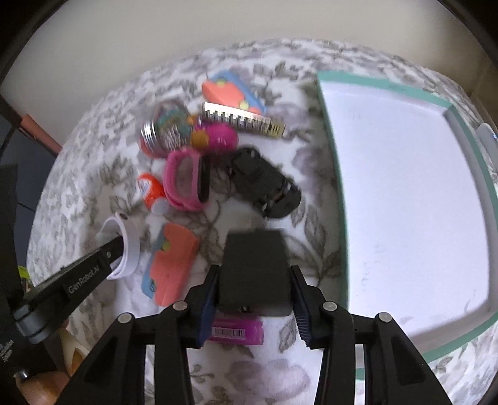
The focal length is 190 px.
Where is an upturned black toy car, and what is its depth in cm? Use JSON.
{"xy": [265, 187], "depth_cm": 14.1}
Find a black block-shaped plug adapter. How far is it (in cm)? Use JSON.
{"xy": [254, 271], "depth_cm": 10.2}
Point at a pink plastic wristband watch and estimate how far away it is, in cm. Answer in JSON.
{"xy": [185, 181], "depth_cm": 19.1}
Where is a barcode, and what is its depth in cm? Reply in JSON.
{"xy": [237, 332], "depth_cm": 12.5}
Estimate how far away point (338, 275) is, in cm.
13.2
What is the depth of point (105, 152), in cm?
26.6
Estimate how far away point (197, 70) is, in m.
0.284
